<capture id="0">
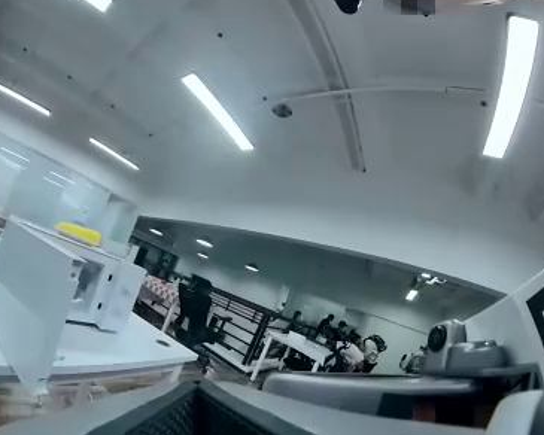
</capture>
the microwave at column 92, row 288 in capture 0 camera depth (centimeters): 53
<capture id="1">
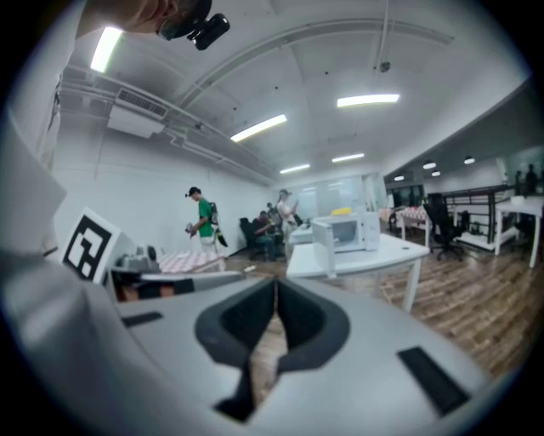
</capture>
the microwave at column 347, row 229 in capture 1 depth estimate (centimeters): 100
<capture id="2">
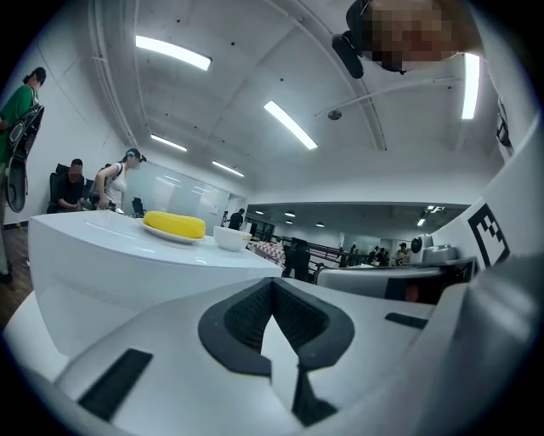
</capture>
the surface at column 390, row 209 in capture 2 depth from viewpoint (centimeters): 365
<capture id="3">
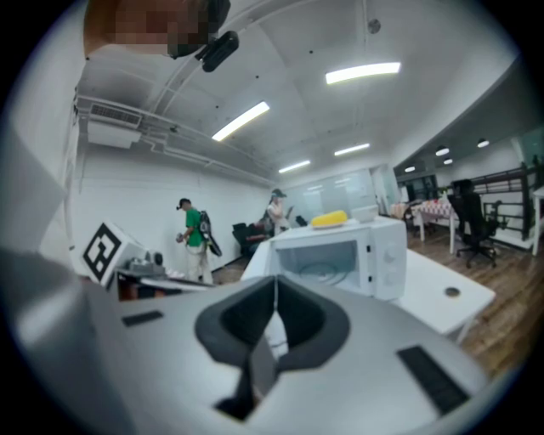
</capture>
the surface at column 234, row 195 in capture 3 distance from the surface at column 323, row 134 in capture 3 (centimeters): 390
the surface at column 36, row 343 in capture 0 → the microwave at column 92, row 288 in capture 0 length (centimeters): 42
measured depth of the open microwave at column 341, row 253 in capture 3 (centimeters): 57
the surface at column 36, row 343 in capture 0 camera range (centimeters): 17
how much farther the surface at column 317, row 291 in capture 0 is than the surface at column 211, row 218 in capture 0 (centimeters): 127
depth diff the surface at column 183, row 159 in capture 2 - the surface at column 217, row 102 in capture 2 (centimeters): 177
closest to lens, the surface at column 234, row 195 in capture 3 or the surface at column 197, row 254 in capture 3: surface at column 197, row 254 in capture 3
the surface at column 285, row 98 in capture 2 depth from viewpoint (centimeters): 203
